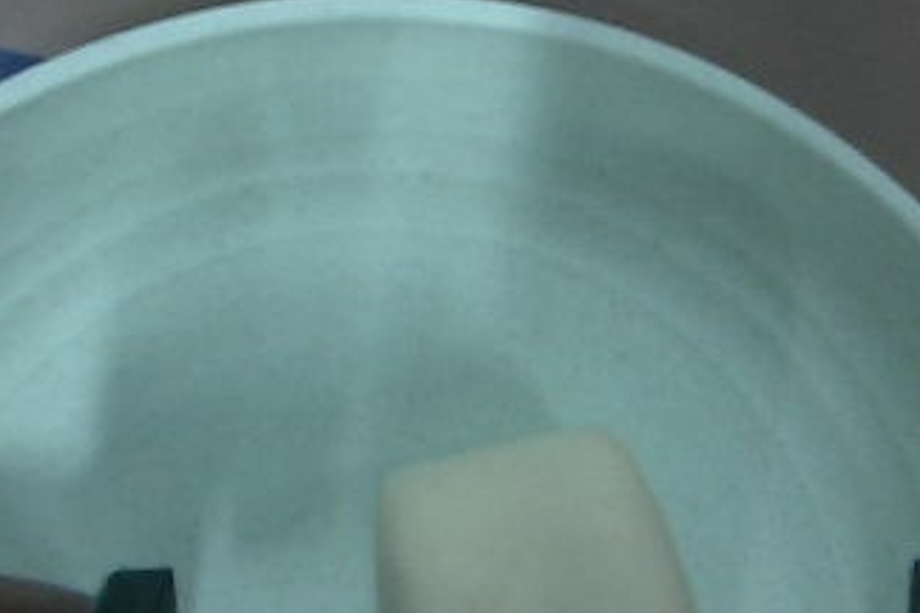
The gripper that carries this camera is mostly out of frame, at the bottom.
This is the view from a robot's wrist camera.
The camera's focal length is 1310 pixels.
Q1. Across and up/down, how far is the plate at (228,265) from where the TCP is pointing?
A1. 1.6 inches to the left, 1.5 inches up

